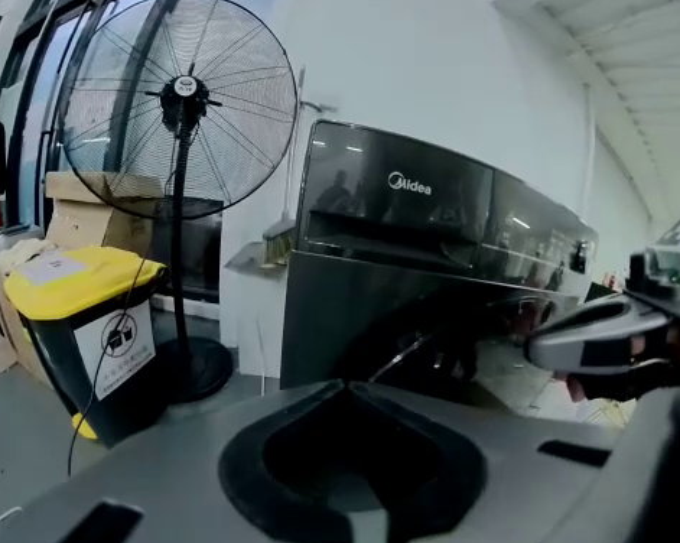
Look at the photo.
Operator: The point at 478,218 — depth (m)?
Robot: 0.219m
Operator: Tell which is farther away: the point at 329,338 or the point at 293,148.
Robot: The point at 293,148
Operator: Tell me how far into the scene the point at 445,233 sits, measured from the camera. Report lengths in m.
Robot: 0.221m
